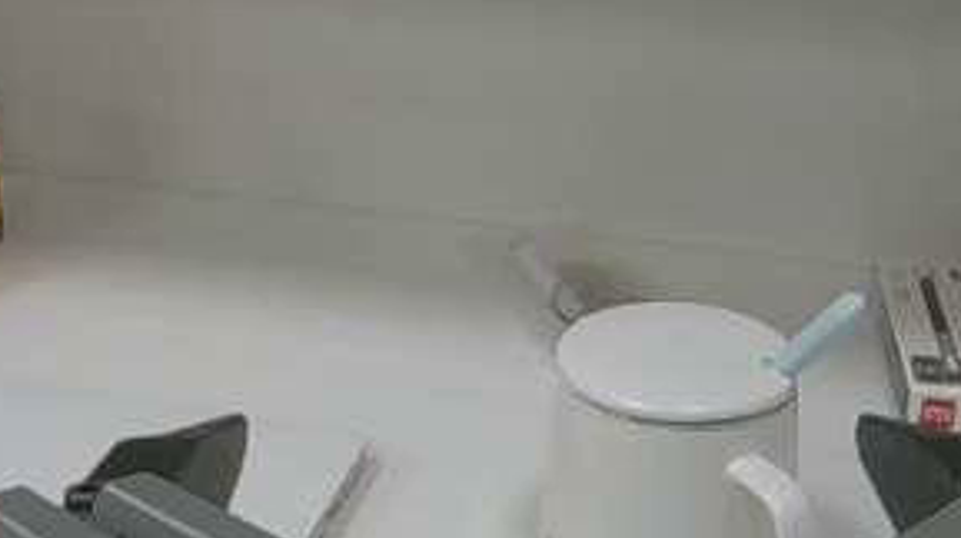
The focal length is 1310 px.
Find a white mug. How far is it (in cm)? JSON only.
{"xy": [676, 420], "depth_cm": 41.6}
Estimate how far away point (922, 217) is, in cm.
73.9
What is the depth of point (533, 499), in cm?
53.2
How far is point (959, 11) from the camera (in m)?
0.700
